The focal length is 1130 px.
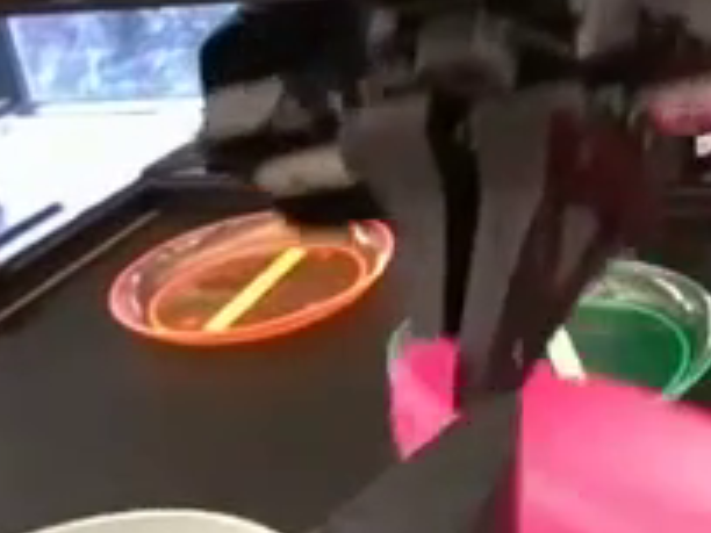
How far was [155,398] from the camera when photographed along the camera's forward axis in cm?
58.5

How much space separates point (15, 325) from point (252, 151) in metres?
0.43

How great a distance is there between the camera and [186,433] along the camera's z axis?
0.55m

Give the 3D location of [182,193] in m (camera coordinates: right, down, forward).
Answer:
(-0.117, -0.052, 0.830)

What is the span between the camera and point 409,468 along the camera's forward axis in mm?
88

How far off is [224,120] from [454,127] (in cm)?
7.1

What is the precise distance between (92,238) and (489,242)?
1.895 ft

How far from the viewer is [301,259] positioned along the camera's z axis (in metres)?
0.69

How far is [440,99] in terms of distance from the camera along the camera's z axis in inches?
10.83

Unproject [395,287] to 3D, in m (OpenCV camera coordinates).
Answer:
(0.025, 0.012, 0.643)

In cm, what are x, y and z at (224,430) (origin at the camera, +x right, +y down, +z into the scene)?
(-5.7, 7.6, 54.2)

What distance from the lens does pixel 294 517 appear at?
46.7cm

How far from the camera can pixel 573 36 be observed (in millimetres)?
259

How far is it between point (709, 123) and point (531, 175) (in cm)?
4.7

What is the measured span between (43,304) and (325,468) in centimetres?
28.7

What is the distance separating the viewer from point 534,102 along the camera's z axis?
0.26 metres

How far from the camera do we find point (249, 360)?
600 millimetres

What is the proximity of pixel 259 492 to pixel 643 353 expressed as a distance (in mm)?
184
